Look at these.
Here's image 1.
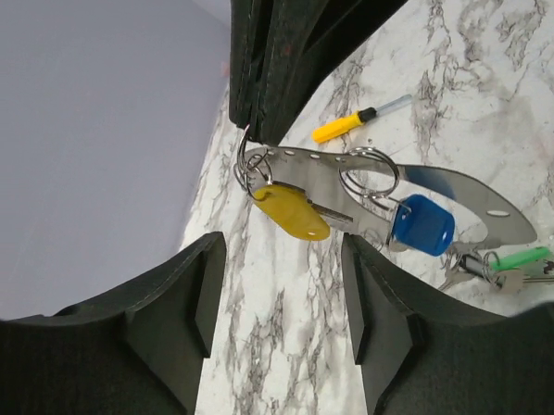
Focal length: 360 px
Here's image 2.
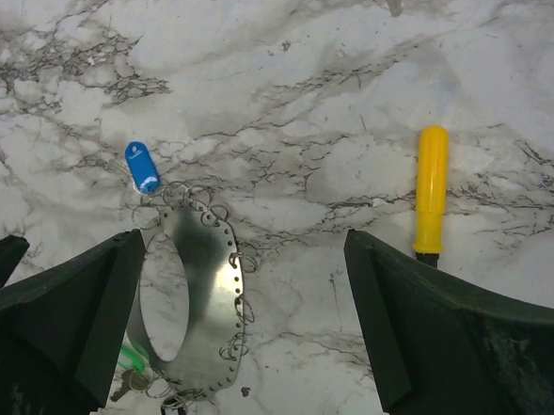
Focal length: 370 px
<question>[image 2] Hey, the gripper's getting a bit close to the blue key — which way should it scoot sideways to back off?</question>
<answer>Right</answer>
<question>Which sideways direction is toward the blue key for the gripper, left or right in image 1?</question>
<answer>Right</answer>
